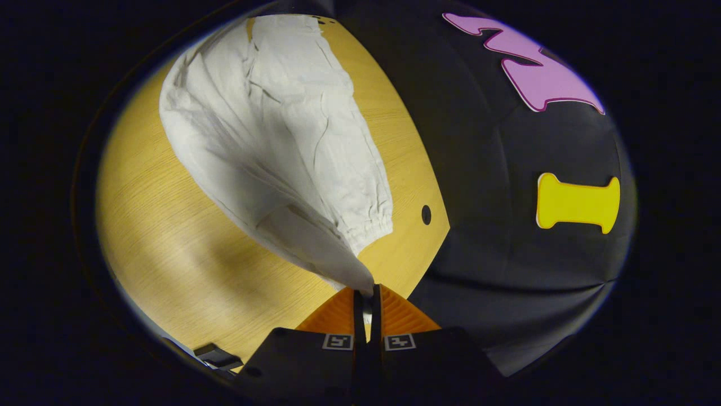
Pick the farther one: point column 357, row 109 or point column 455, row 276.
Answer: Point column 455, row 276 sits farther back.
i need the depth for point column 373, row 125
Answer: Point column 373, row 125 sits about 32.8 cm away.
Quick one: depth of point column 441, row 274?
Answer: 58.7 cm, roughly.
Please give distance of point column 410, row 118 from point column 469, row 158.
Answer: ~20.0 cm
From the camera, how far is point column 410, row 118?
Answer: I'd estimate 42.9 cm.
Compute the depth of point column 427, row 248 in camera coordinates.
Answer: 42.8 cm from the camera.
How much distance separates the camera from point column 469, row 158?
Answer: Its depth is about 37.4 cm.
